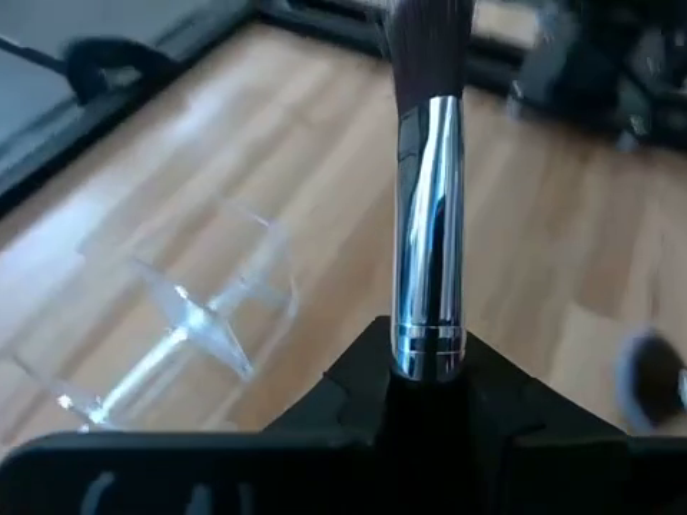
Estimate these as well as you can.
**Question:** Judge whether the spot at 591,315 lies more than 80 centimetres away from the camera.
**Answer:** Nope

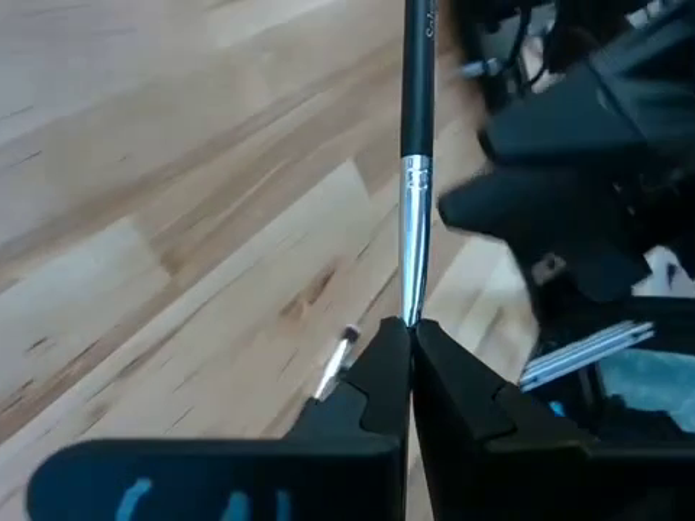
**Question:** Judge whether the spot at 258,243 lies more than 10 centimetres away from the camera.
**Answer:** Yep

